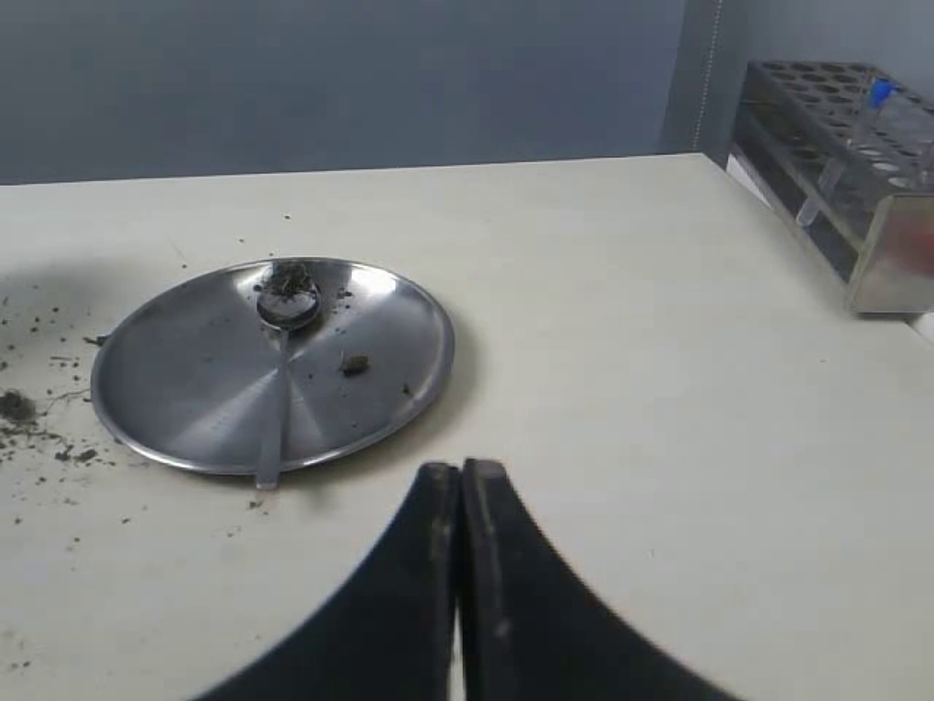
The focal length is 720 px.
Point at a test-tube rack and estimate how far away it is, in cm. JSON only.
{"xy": [845, 161], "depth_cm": 49.1}
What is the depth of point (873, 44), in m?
0.671
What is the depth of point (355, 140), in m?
0.908
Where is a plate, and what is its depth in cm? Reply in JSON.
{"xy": [174, 395], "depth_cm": 40.5}
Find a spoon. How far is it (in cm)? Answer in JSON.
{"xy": [278, 365], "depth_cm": 43.0}
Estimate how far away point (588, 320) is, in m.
0.482
